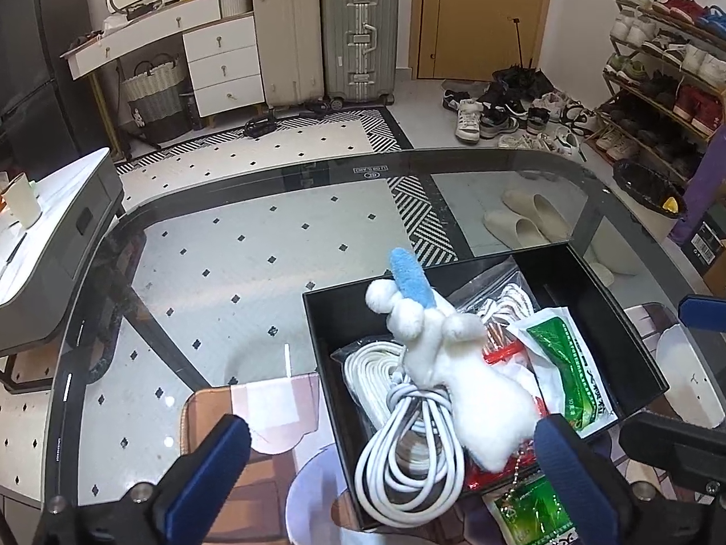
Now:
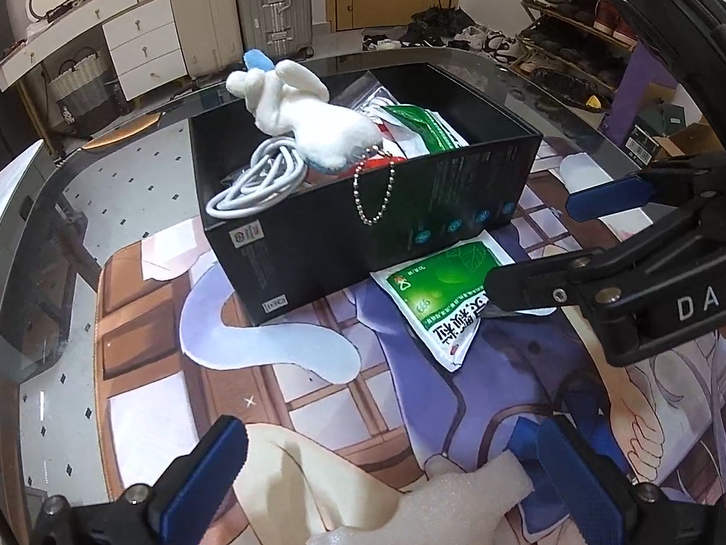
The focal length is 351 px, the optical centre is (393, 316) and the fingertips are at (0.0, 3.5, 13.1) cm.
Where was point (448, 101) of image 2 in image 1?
[578, 296]
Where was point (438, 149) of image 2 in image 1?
[578, 403]
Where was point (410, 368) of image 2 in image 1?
out of view
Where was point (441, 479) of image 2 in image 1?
out of view
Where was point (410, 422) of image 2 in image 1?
out of view
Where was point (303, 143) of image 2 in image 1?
[463, 424]
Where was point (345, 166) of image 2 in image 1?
[504, 469]
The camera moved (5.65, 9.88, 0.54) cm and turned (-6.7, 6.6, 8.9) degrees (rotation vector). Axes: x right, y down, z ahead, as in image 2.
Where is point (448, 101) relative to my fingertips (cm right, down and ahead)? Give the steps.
Match in image 1: (578, 296)
Lens distortion: too large to triangulate
Depth ≈ 21.4 cm
Right of the camera ≈ 3.9 cm
Down from the camera ≈ -15.2 cm
Offset = (right, down, depth) - fingertips = (3.9, -15.2, 21.4) - (0.0, 3.5, 13.1) = (3.9, -18.7, 8.3) cm
Would the fingertips close on that exact spot? no
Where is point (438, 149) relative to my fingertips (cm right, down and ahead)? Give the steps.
Match in image 1: (578, 403)
Lens distortion: too large to triangulate
Depth ≈ 17.8 cm
Right of the camera ≈ 2.5 cm
Down from the camera ≈ -9.2 cm
Offset = (right, down, depth) - fingertips = (2.5, -9.2, 17.8) - (0.0, 3.5, 13.1) = (2.5, -12.7, 4.7) cm
Would the fingertips close on that exact spot? no
